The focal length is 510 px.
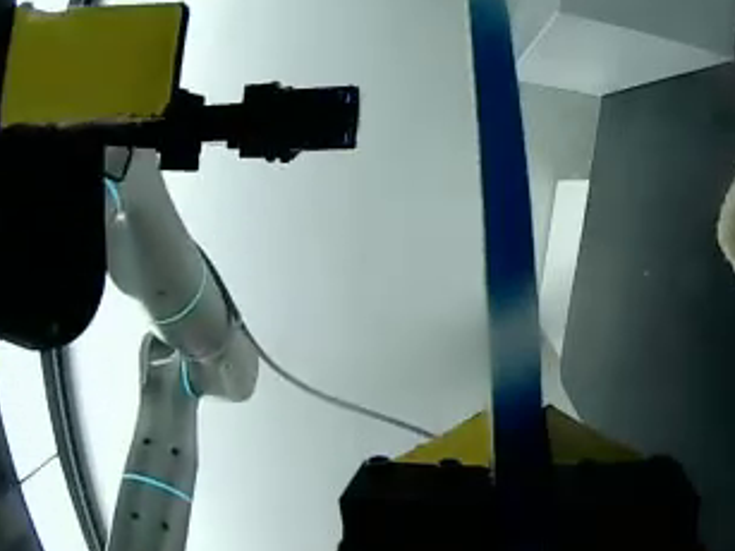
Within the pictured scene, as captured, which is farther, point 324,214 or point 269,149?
point 324,214

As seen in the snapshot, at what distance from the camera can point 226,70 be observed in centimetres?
153.1

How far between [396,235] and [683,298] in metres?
1.207

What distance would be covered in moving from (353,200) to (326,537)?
1247mm

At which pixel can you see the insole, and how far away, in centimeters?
(501,262), 8.2 centimeters

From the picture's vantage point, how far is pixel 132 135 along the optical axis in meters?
0.187

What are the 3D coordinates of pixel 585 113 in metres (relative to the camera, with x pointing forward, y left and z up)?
(1.346, -0.633, 0.486)

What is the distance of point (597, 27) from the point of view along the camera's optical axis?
293 millimetres

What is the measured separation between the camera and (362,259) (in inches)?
61.18

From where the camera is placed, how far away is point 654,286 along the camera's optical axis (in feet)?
1.280

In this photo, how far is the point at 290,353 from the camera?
165.1 centimetres

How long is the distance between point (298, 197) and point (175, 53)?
1470 mm

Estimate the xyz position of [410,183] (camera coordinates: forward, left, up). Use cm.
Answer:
(148.5, -12.5, 27.3)

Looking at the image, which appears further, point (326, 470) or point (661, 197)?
point (326, 470)

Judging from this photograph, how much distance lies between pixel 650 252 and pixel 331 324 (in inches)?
49.96

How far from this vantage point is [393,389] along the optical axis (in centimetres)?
161.9

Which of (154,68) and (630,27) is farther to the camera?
(630,27)

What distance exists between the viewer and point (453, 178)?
1.460m
